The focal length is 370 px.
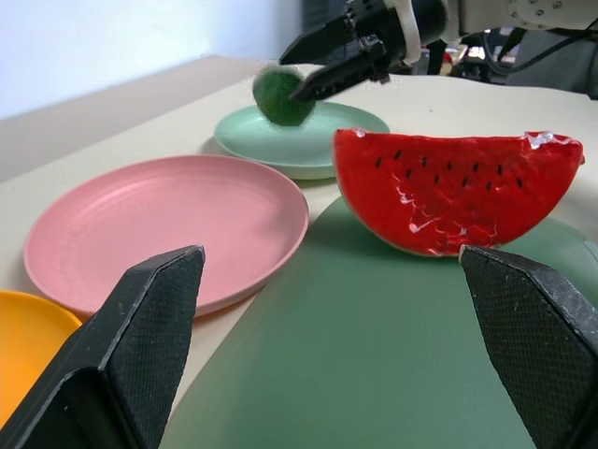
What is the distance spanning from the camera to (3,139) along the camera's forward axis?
0.459 metres

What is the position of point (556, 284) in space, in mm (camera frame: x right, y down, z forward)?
(48, 11, 68)

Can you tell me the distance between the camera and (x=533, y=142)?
233mm

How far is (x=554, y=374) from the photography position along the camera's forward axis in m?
0.065

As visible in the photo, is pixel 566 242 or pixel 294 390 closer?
pixel 294 390

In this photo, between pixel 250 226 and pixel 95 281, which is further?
pixel 250 226

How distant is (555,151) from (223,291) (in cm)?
22.7

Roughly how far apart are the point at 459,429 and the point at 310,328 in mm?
88

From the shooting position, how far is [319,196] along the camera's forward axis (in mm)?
337

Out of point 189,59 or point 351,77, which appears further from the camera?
point 189,59

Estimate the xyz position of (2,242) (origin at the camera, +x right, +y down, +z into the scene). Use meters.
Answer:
(-0.231, 0.012, 0.284)

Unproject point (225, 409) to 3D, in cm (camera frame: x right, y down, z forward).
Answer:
(-3.5, 8.7, 17.4)

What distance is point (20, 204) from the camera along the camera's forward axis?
33.2cm

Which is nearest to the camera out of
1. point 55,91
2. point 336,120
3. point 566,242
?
point 566,242

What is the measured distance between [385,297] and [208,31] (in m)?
0.851

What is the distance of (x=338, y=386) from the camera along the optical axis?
0.599ft

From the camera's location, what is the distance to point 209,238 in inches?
11.08

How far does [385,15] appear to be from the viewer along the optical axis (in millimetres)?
274

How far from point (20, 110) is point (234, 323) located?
0.537 m

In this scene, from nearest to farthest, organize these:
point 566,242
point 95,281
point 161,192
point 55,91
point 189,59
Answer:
point 95,281
point 566,242
point 161,192
point 55,91
point 189,59

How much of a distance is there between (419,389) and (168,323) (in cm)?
14.7

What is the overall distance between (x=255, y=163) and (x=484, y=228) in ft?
0.651

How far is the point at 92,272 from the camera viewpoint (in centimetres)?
24.4
